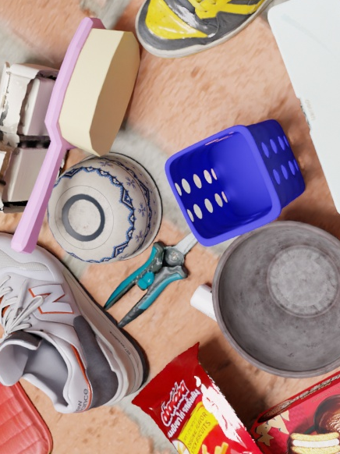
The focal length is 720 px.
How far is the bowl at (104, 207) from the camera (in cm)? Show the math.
Edges: (47, 208), (162, 208)
True size ≈ 11.5 cm
Size in the image = 162 − 47 = 115 px
Distance from the camera = focal length × true size / size in the image = 720 × 11.5 / 115 = 72.0 cm
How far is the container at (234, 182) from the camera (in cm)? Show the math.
Edges: (178, 205), (294, 154)
True size ≈ 11.4 cm
Size in the image = √((294 − 178)² + (205 − 154)²) = 127 px
Distance from the camera = focal length × true size / size in the image = 720 × 11.4 / 127 = 64.6 cm
